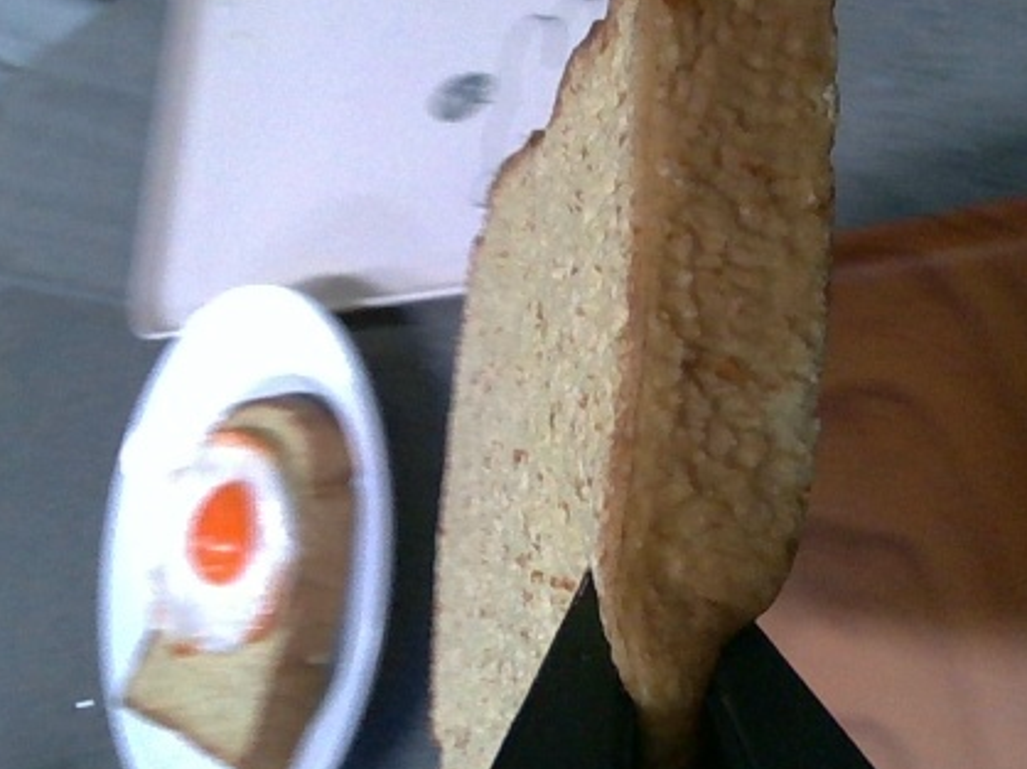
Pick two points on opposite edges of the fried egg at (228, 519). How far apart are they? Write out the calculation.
Actual size ≈ 8.5 cm
Edge pixels: (212, 649), (240, 432)
Apparent size = √((240 − 212)² + (649 − 432)²) = 219 px
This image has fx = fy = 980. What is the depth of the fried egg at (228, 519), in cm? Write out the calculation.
Distance = focal length × actual size / apparent size = 980 × 8.5 / 219 = 38.0 cm
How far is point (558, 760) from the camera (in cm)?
6.9
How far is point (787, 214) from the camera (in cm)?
8.0
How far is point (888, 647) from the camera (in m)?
0.23
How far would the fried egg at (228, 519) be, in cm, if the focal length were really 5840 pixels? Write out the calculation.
Distance = focal length × actual size / apparent size = 5840 × 8.5 / 219 = 226.7 cm
